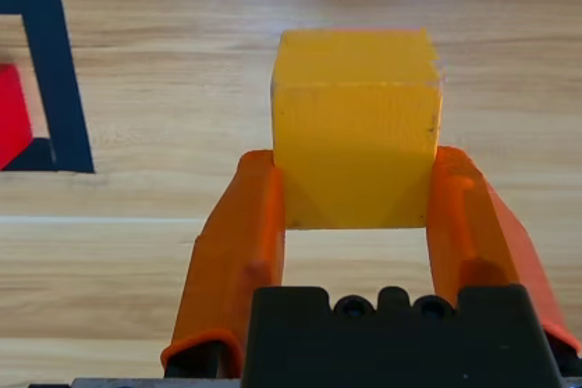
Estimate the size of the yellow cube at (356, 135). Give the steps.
True size ≈ 5.2 cm
Edges: (356, 31), (356, 227)
Size in the image = 227 - 31 = 196 px
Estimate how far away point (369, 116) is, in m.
0.129
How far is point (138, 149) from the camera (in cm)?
27.5
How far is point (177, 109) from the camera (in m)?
0.264
